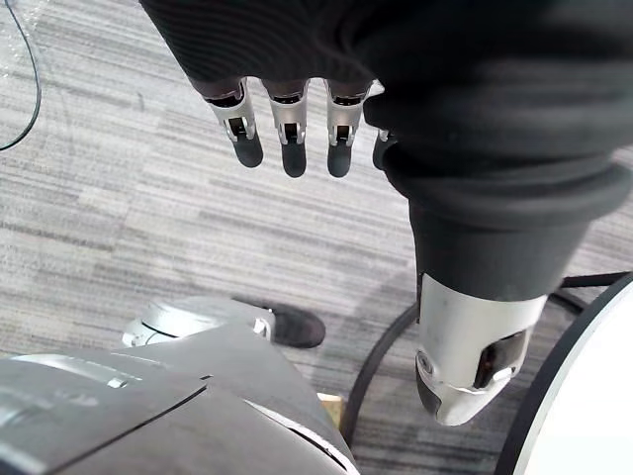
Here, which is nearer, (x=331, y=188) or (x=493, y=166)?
(x=493, y=166)

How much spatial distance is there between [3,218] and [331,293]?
0.576 m

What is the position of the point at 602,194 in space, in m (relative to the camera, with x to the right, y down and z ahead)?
(0.049, -0.009, 0.053)

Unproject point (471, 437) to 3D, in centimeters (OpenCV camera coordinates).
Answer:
(28.9, 38.0, 59.5)

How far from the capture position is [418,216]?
6.8 cm

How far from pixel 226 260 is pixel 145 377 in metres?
0.448

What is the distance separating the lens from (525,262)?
6.0 cm

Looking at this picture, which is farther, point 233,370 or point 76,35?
point 76,35

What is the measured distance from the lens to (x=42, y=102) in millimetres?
540

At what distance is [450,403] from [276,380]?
127mm

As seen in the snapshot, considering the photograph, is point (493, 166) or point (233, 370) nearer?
point (493, 166)

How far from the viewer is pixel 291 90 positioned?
13.4cm

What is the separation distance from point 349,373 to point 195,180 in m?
0.465

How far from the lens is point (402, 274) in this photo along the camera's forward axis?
0.606m

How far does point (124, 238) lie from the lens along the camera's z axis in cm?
52.7

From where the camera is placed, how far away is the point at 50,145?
1.741 ft

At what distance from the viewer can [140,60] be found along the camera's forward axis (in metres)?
0.591

